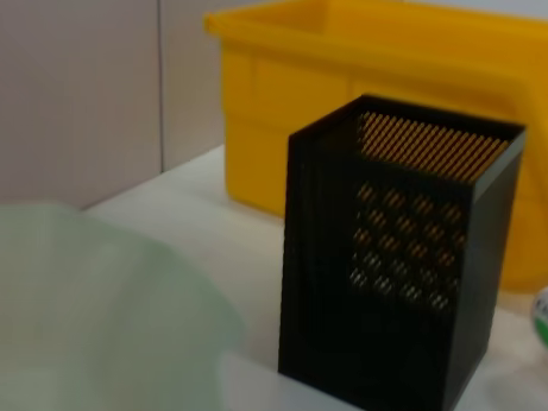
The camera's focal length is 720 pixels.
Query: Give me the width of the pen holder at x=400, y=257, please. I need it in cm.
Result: roughly 9.3 cm
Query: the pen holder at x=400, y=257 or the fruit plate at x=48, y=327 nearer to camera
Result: the pen holder
